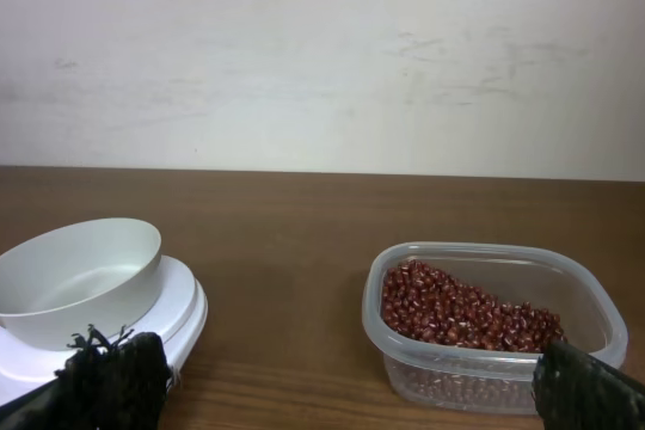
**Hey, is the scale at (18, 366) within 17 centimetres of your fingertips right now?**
No

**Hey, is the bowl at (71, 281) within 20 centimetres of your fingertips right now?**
No

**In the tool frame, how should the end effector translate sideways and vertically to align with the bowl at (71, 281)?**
Left 24.5 centimetres; down 11.8 centimetres

